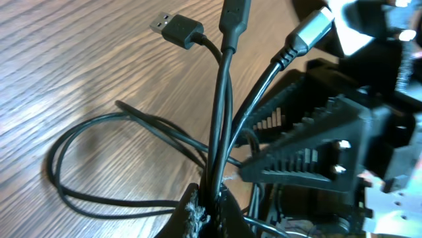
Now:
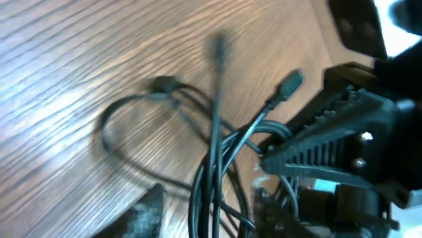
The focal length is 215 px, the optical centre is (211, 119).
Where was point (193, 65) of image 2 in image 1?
[171, 68]
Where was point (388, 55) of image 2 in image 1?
[345, 54]
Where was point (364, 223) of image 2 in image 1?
[341, 214]
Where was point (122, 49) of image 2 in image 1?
[94, 55]
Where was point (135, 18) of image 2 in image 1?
[107, 22]
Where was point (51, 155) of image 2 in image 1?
[20, 167]
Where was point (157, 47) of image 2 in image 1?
[131, 51]
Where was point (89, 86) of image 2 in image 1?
[60, 94]
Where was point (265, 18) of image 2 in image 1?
hidden
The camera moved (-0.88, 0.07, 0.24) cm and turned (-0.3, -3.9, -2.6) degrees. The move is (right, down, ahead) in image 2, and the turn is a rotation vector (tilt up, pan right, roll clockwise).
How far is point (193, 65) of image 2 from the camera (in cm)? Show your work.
Match in image 1: (171, 68)
Lens distortion: small
With the camera's turn undone = (171, 68) rotated by (0.3, 3.9, 2.6) degrees = (188, 66)
Disparity in x = 188 - 193 = -5 px, too small to triangulate
Estimated depth ≈ 31.0 cm
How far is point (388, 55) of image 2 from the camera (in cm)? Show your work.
Match in image 1: (345, 54)
Lens distortion: small
With the camera's turn undone = (345, 54) rotated by (0.3, 3.9, 2.6) degrees = (370, 56)
Disparity in x = 370 - 388 = -18 px
Pixels from centre = 370 - 211 = 159 px
Depth = (focal length × move right - pixels from centre × move ahead) / disparity = (215 × (-0.88) - 159 × 0.24) / (-18) = (-189.2 - 38.16) / (-18) = -227.36 / (-18) = 12.6 cm
